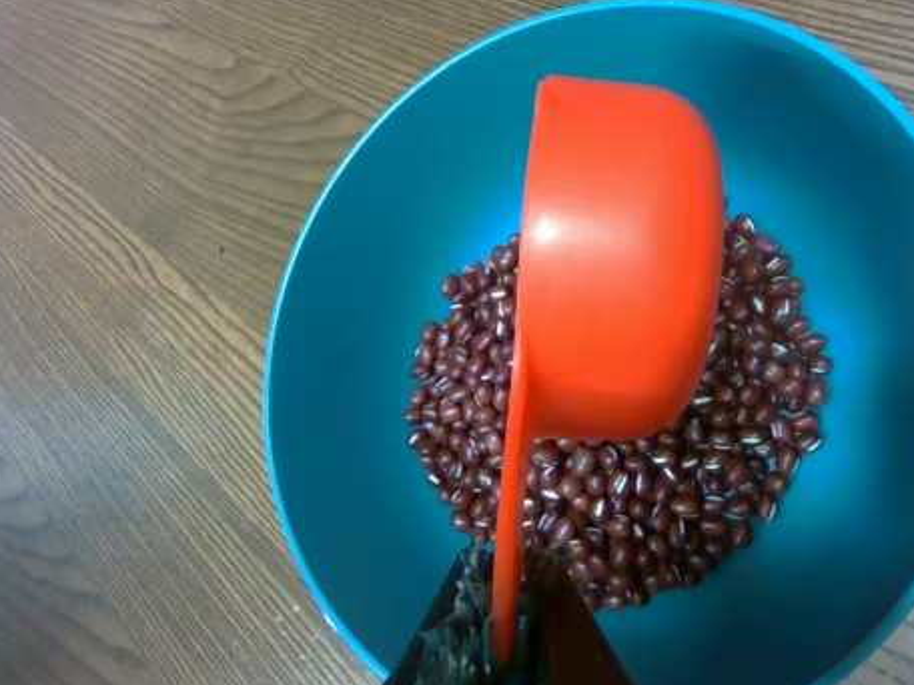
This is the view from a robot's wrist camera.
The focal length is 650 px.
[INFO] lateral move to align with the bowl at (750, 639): Right: 5 cm
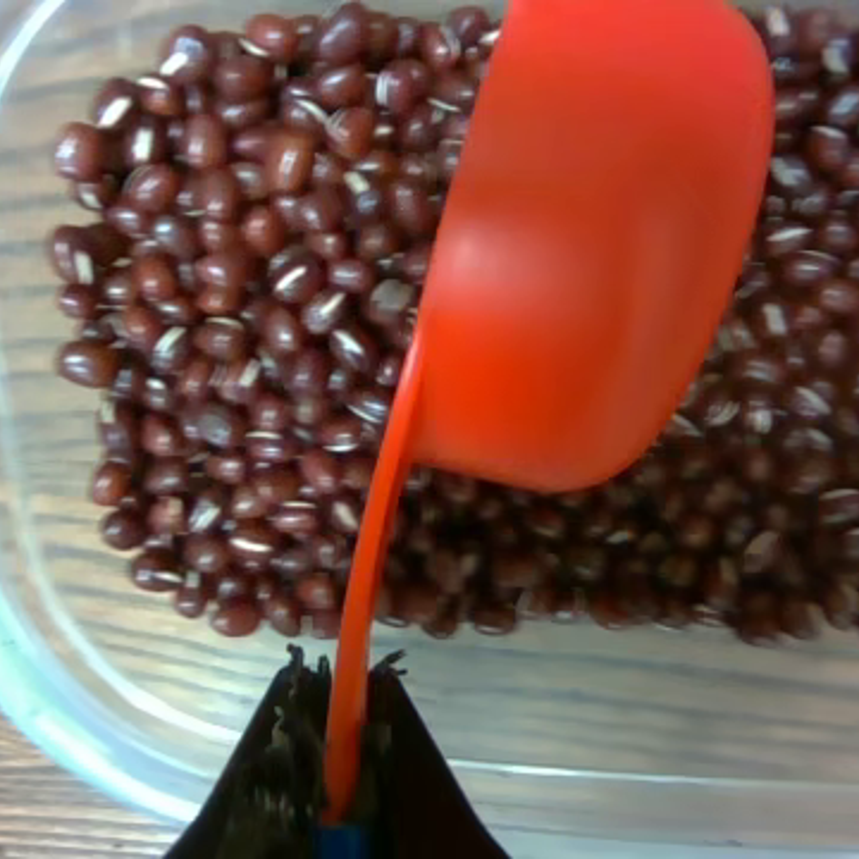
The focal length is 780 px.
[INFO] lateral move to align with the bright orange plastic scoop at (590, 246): Right: 3 cm
